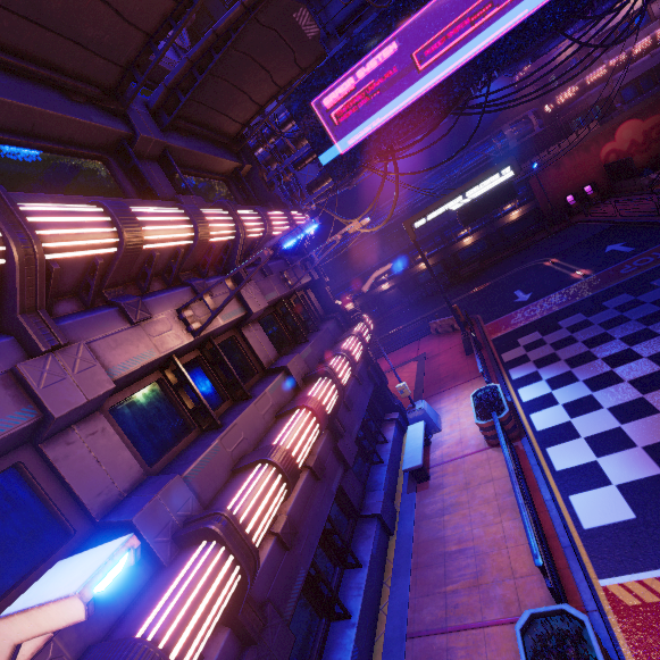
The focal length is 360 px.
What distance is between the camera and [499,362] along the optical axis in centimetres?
1581

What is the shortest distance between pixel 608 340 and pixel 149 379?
573 inches

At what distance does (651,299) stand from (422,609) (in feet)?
45.7

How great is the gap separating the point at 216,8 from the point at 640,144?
67.0 metres

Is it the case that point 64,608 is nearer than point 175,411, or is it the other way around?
point 64,608

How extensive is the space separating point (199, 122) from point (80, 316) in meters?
7.94

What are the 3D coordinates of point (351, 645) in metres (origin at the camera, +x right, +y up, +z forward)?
(0.41, -5.92, 6.76)

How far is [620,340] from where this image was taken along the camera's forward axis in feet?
40.6

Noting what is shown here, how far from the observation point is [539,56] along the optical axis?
16448mm

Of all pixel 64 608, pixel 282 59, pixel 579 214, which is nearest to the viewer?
pixel 64 608

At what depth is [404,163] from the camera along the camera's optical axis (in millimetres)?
57851

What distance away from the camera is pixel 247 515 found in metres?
5.03

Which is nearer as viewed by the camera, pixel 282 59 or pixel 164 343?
pixel 164 343

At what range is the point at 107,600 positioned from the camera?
4.00 metres

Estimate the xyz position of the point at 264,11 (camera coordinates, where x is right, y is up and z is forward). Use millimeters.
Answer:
(-1493, 7232, 8350)

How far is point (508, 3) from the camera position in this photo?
47.0ft

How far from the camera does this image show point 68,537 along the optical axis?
4.50 meters

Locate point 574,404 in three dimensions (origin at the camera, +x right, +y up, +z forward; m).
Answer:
(7.29, -2.24, 10.70)

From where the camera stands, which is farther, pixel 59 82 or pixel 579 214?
pixel 579 214

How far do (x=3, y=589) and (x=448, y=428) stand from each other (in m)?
11.9

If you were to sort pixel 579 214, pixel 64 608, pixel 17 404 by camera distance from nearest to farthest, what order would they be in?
1. pixel 64 608
2. pixel 17 404
3. pixel 579 214

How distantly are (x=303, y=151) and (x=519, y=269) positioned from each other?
1921 centimetres

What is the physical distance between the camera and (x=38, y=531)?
4.35 meters
